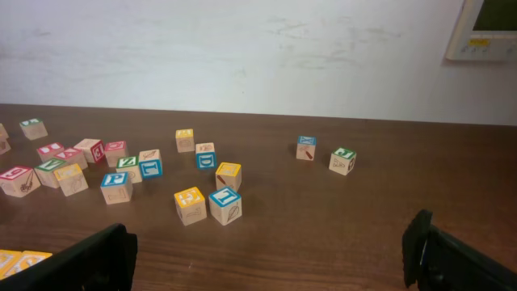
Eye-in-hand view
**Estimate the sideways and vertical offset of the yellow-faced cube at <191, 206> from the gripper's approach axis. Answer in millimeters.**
80 millimetres to the left and 129 millimetres down

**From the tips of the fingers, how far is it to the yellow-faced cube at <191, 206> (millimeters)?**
Approximately 239 millimetres

